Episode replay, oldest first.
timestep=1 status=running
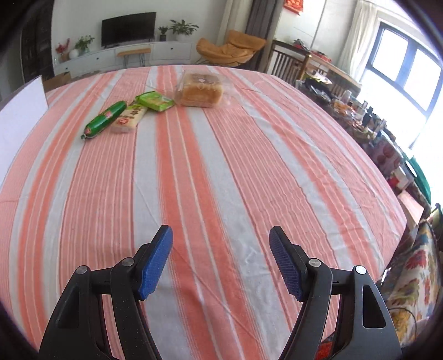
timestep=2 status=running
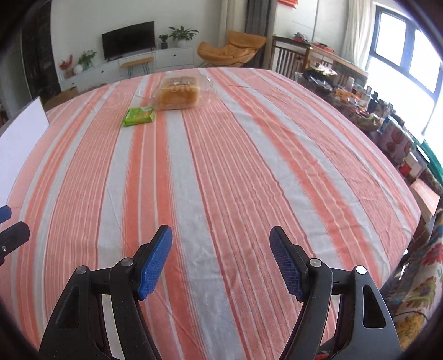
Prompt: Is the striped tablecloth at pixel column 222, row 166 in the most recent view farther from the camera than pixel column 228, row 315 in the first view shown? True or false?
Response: True.

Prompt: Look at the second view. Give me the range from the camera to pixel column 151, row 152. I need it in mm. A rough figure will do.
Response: 203 millimetres.

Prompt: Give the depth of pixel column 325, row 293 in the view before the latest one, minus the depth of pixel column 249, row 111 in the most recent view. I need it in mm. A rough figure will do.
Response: -234 millimetres.

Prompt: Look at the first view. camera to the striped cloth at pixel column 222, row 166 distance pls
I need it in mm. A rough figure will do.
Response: 197 millimetres.

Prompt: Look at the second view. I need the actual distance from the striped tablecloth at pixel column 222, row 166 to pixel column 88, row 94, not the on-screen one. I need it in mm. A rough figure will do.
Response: 556 millimetres.

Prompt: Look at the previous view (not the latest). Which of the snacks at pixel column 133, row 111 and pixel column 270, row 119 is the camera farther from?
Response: Pixel column 270, row 119.

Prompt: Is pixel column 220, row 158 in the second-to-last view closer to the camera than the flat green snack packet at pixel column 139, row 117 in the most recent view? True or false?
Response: True.

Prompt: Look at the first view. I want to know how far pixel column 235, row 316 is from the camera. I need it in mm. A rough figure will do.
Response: 101 millimetres.

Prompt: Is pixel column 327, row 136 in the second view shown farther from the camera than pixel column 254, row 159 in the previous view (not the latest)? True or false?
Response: True.

